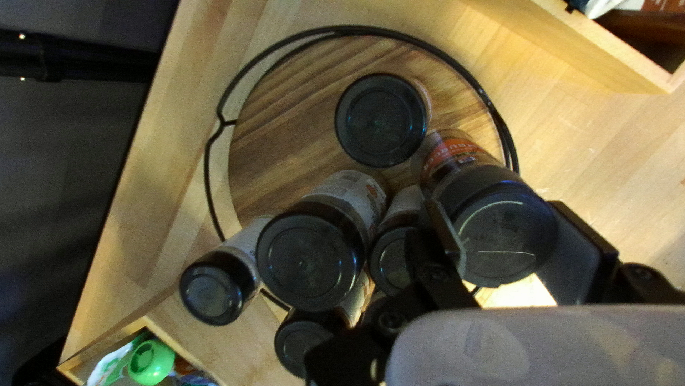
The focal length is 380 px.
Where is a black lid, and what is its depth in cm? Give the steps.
Position in the image: (381, 110)
Edges: (380, 74), (380, 167)
Size in pixels = 167 - 74 = 93 px
Real size ≈ 4.3 cm
Distance = focal length · real size / size in pixels = 380 · 4.3 / 93 = 17.6 cm
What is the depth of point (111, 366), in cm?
27.7
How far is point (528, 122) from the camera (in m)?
0.283
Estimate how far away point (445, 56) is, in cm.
26.1
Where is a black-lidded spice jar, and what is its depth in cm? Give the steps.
Position in the image: (315, 240)
Edges: (275, 217), (365, 256)
Size in pixels = √((365 - 275)² + (256 - 217)²) = 98 px
Real size ≈ 5.0 cm
Distance = focal length · real size / size in pixels = 380 · 5.0 / 98 = 19.4 cm
